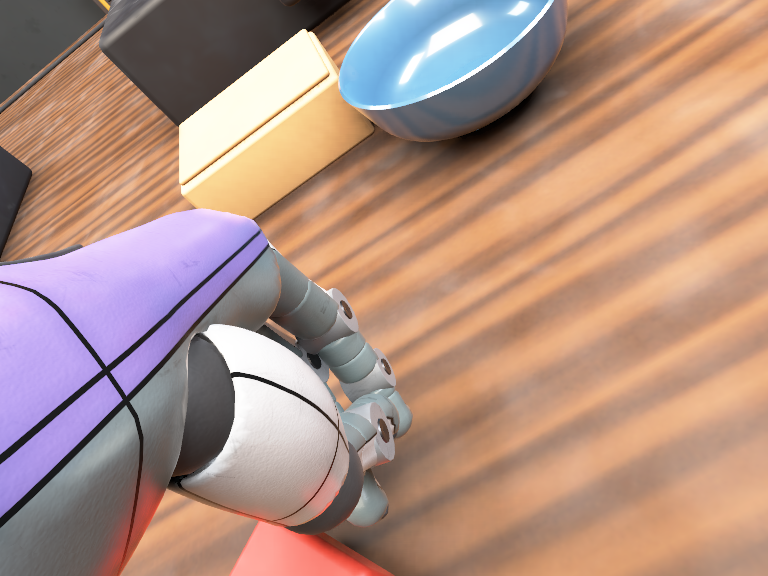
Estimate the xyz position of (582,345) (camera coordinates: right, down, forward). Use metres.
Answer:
(0.070, 0.020, 0.203)

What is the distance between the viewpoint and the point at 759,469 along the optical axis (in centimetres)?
15.5

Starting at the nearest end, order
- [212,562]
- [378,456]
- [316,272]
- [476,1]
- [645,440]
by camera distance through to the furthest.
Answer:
[378,456], [645,440], [212,562], [316,272], [476,1]

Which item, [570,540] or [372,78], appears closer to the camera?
[570,540]

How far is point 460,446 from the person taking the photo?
0.206m

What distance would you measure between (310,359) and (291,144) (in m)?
0.209

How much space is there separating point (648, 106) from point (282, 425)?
231 mm

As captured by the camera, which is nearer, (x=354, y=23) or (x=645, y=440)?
(x=645, y=440)

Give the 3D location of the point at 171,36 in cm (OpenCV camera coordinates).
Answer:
(-18.1, -21.4, 48.9)

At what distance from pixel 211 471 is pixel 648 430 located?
0.139 m

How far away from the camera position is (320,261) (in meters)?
0.313

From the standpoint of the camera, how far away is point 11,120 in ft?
3.513

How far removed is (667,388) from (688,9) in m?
0.199

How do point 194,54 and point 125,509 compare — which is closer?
point 125,509

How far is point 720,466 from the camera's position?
16.0 centimetres

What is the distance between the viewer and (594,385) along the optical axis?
0.632ft

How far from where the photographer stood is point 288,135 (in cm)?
34.5

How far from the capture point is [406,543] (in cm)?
19.5

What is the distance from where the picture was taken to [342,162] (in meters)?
0.361

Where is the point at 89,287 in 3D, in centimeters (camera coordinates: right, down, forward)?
(-3.8, 0.0, 7.4)

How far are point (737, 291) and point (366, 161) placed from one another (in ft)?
0.717

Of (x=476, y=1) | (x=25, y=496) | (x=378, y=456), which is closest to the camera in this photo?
(x=25, y=496)

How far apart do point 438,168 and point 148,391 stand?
0.254m
